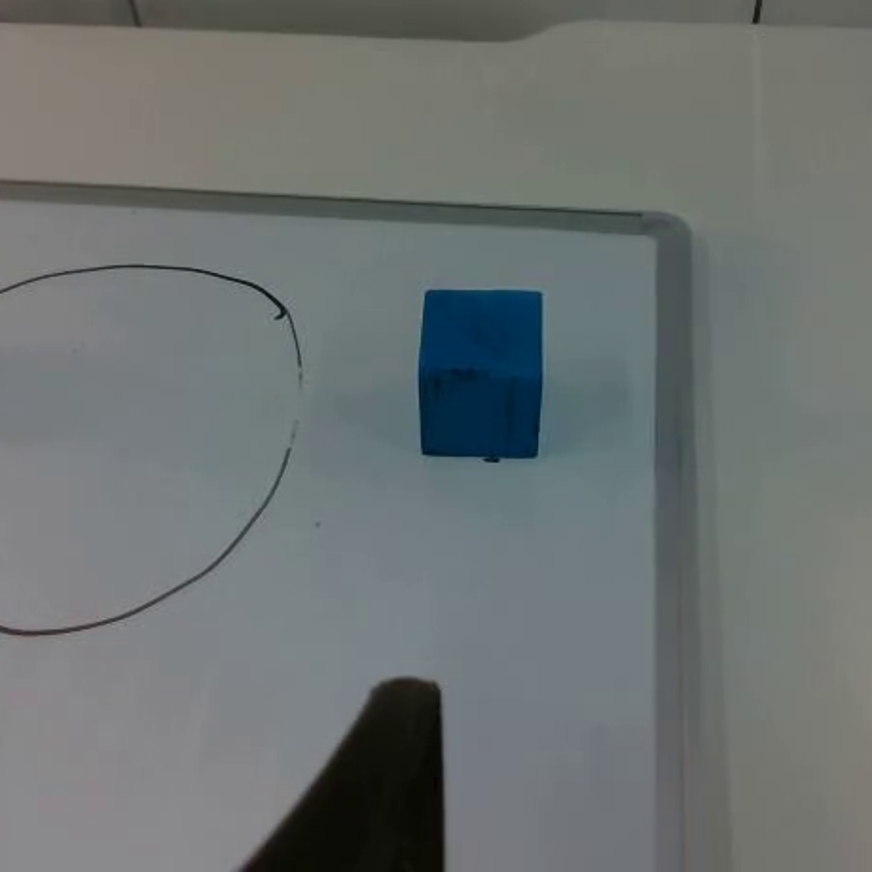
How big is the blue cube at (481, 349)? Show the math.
Actual size ≈ 6.9 cm
Edge pixels: (481, 290), (481, 457)
Size in pixels = 457 - 290 = 167 px
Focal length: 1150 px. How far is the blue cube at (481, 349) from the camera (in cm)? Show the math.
Distance = focal length × actual size / size in pixels = 1150 × 6.9 / 167 = 47.5 cm
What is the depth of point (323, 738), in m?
0.401
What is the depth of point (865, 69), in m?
0.677
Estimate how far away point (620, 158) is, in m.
0.626
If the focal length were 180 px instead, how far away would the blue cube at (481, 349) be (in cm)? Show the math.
Distance = focal length × actual size / size in pixels = 180 × 6.9 / 167 = 7.4 cm
